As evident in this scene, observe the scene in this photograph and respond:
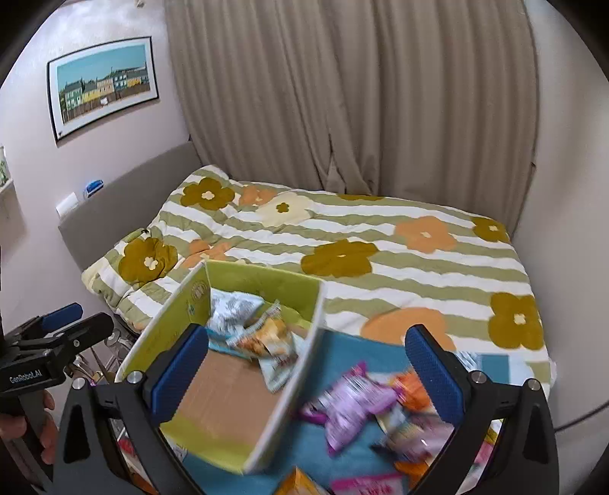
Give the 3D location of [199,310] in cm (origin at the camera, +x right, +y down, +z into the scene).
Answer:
(-21.6, 10.6, 44.1)

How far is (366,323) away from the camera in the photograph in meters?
0.662

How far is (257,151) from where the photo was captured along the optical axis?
1.428 metres

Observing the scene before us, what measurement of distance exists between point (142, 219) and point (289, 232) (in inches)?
35.19

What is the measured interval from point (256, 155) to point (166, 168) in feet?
2.034

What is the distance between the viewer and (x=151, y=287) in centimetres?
80.7

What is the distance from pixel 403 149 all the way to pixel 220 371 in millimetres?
1306

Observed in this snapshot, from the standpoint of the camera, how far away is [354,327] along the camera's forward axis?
2.144 ft

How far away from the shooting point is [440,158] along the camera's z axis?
1048 millimetres

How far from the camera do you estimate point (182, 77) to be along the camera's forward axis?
3.508ft

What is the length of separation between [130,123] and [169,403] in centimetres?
158.3

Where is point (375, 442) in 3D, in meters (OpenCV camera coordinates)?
(0.111, 0.283, 0.267)

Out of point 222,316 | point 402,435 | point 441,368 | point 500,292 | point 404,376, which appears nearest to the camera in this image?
point 441,368

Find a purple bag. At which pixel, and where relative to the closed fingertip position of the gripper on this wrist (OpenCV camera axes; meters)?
(350,407), offset (0.059, 0.154, 0.122)

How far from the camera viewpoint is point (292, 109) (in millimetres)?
1152

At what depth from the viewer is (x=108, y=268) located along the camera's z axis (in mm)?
771

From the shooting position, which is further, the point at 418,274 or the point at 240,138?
the point at 240,138

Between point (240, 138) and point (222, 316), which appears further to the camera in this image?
point (240, 138)
